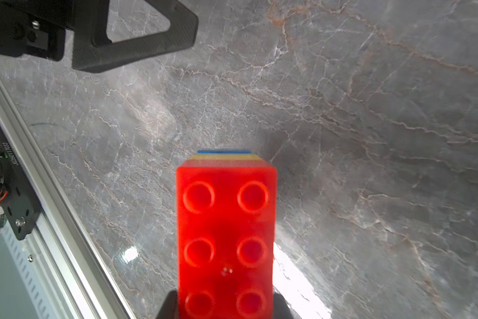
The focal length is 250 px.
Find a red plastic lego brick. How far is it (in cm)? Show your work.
Pixel: (225, 184)
Edge pixels: (178, 259), (273, 259)
Size in the image = 273 − 178 = 95 px
Real size ≈ 3.2 cm
Distance from the camera = focal length × real size ÷ size in the image = 250 × 3.2 ÷ 95 = 8.4 cm
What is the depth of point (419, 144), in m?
0.145
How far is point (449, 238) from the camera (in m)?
0.141
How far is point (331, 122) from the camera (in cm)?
16.6
